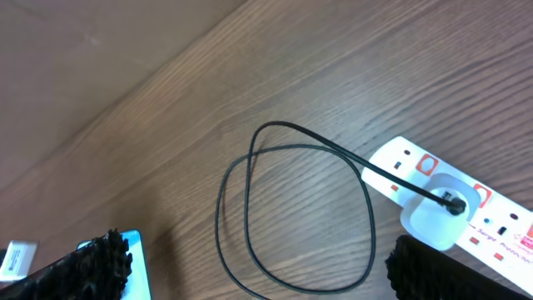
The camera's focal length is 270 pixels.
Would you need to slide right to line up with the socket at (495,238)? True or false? True
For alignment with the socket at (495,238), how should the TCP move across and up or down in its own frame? Right 22.0 cm / down 11.3 cm
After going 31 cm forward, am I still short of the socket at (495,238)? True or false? False
